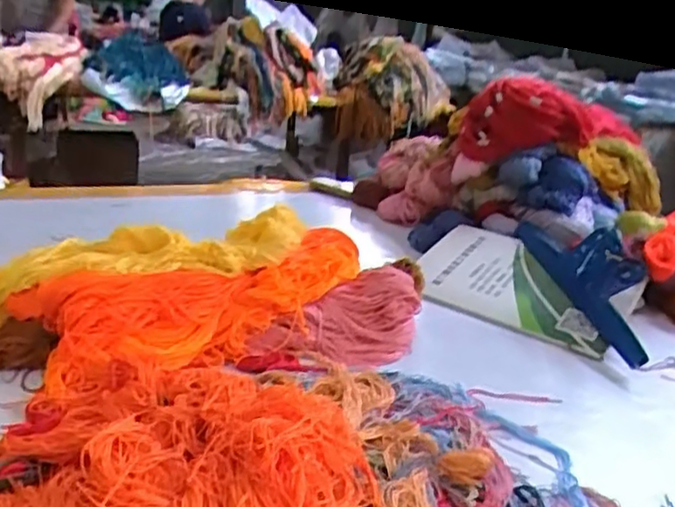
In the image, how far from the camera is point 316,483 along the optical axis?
0.454m

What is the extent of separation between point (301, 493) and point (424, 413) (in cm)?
23.3

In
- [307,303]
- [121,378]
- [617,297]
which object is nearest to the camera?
[121,378]

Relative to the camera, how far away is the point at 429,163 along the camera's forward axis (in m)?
1.331

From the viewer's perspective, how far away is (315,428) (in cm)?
47.9

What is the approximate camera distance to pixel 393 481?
0.491 meters

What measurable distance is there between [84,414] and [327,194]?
1.004 metres

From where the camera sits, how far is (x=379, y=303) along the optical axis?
2.638ft

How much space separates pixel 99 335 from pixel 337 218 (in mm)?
918

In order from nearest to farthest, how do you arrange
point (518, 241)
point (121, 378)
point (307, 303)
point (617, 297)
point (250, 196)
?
point (121, 378) < point (307, 303) < point (617, 297) < point (518, 241) < point (250, 196)

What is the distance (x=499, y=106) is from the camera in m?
1.165

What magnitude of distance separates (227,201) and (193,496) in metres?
1.078

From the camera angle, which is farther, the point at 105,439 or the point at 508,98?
the point at 508,98

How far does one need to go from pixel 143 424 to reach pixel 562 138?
3.028 feet

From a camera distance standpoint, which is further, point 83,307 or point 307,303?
point 307,303

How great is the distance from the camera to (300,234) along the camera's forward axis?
0.848m

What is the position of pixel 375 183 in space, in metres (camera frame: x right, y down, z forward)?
(0.083, -0.154, 1.427)

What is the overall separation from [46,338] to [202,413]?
25.4 cm

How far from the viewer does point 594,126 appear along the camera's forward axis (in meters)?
1.208

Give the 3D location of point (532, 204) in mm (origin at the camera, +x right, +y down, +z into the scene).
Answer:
(342, -85, 1146)

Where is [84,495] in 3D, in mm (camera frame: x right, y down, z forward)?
(-170, 162, 439)

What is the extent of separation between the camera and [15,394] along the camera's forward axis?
0.633 m

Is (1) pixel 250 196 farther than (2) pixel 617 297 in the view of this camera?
Yes
